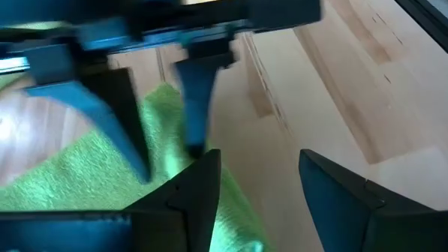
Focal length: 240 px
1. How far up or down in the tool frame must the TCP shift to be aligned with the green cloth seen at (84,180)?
5.0 cm down.
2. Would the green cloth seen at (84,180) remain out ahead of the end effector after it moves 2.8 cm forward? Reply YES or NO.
YES.
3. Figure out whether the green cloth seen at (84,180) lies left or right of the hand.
Left.
